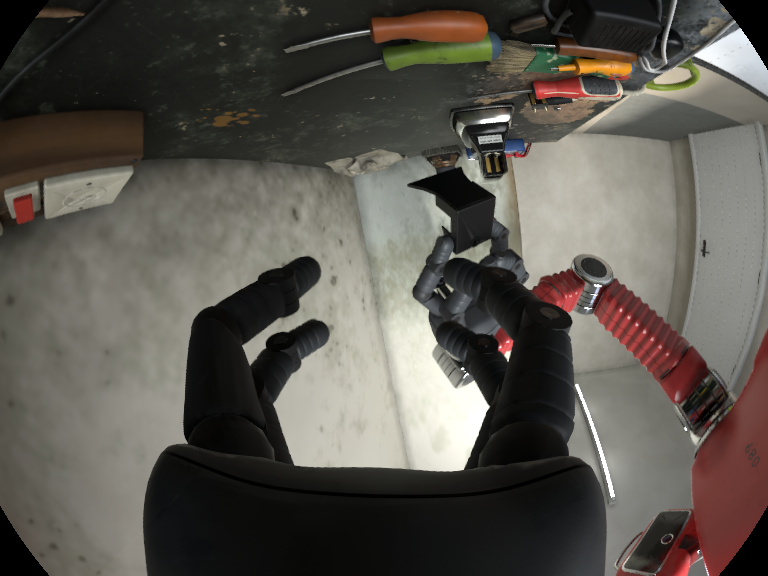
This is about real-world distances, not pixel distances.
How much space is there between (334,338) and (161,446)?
450 millimetres

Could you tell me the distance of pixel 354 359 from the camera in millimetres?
704

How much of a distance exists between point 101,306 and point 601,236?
295.6 cm

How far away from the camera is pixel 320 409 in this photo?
0.533 m

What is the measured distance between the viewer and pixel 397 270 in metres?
0.815

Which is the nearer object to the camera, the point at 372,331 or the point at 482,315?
the point at 482,315

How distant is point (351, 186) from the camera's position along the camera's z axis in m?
0.752

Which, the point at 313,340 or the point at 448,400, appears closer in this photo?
the point at 313,340

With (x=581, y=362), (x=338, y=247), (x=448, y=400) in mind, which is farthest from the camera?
(x=581, y=362)

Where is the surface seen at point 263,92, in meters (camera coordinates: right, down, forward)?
(-0.111, -0.180, 0.181)

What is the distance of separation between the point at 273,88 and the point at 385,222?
0.607 metres

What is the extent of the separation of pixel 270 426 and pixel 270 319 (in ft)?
0.130

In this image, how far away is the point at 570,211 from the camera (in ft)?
6.365

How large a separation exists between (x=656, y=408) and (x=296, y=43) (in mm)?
3263

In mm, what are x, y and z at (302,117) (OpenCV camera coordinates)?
(-99, -207, 267)

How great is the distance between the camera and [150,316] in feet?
0.738

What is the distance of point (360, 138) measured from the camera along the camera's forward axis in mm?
411

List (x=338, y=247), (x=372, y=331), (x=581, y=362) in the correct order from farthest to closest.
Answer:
(x=581, y=362) → (x=372, y=331) → (x=338, y=247)

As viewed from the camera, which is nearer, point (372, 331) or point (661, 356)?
point (661, 356)

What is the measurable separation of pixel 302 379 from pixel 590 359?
3.085m

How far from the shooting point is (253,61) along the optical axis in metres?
0.129

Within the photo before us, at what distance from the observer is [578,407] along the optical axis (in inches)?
74.87

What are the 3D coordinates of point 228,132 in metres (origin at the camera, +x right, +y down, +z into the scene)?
(-0.184, -0.184, 0.240)
